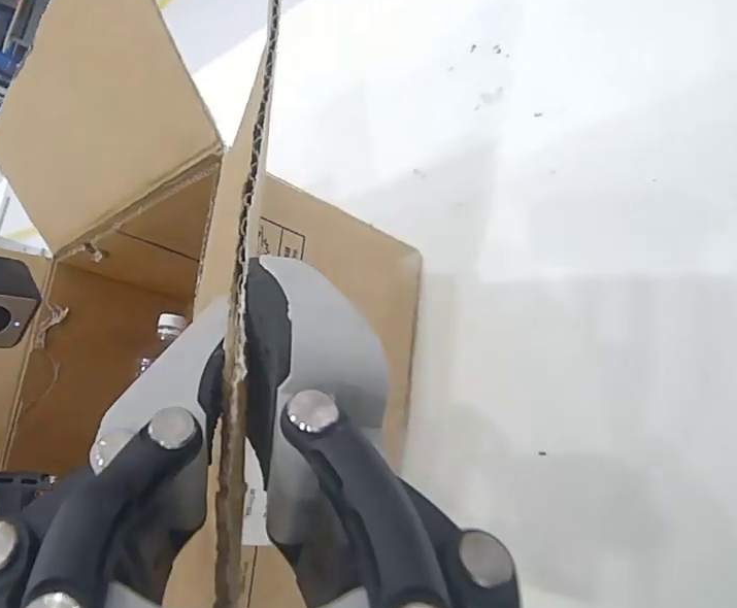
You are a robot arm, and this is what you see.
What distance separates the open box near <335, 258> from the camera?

Approx. 0.257 m.

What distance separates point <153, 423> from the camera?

Approx. 0.076 m.

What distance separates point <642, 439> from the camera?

Approx. 0.233 m.

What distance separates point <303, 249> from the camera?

Approx. 0.239 m.

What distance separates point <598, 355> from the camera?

Approx. 0.256 m.

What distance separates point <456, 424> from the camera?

Approx. 0.291 m.

